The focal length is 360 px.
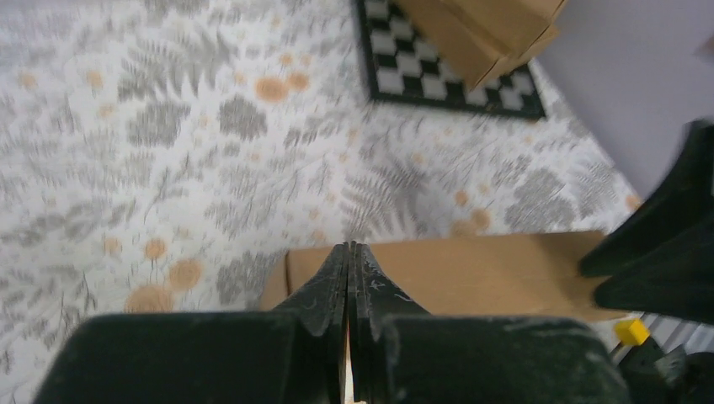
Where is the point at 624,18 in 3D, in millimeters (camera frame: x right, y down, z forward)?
(422, -298, 569)

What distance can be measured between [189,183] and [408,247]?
0.866 feet

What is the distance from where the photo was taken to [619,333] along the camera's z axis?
0.49m

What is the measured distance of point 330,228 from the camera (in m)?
0.42

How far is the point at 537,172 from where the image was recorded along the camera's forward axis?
567 millimetres

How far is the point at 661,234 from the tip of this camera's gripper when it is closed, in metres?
0.22

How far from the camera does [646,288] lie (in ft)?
0.71

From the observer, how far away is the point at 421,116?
532 mm

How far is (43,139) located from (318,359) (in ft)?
1.46

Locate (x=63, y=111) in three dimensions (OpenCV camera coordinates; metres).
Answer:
(-0.307, -0.098, 0.372)

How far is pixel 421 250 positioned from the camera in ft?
0.79

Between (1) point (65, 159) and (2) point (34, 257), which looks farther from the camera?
(1) point (65, 159)

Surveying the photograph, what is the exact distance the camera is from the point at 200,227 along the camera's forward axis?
374 mm

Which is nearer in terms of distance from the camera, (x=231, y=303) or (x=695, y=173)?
(x=695, y=173)

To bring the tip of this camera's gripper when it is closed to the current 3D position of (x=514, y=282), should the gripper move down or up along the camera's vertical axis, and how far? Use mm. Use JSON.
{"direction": "down", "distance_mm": 33}

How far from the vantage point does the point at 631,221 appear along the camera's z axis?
241mm

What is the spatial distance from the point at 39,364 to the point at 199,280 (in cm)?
13.4

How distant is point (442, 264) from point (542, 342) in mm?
210

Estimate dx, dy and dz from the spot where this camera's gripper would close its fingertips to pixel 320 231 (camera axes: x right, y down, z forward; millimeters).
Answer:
(-42, 11, 265)

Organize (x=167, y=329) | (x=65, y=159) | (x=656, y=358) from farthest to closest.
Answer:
(x=656, y=358), (x=65, y=159), (x=167, y=329)

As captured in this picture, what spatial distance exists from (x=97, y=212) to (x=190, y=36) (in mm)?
250

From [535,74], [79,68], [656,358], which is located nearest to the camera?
[79,68]

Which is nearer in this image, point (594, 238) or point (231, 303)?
point (594, 238)

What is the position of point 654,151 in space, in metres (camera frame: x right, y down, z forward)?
(0.504, -0.092, 0.609)

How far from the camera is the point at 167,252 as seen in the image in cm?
35.4

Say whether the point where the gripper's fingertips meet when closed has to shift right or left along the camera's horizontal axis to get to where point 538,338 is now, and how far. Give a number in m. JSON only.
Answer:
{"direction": "right", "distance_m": 0.018}

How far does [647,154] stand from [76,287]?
824 millimetres
